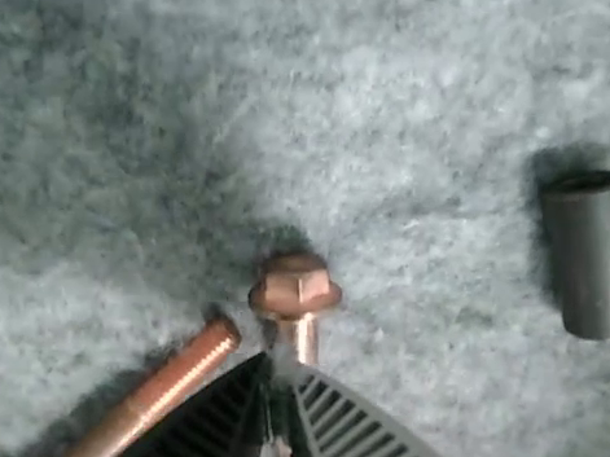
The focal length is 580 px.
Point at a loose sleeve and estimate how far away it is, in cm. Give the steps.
Position in the image: (595, 256)
Edge pixels: (586, 169), (601, 340)
Size in pixels = sqrt((601 - 586)^2 + (340 - 169)^2) = 172 px
Real size: about 3.7 cm
Distance = focal length * real size / size in pixels = 580 * 3.7 / 172 = 12.5 cm
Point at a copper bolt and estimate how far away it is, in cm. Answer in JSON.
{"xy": [294, 290], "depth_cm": 12.4}
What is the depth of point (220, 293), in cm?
13.4
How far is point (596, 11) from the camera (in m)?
0.118
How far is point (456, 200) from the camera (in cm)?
12.9
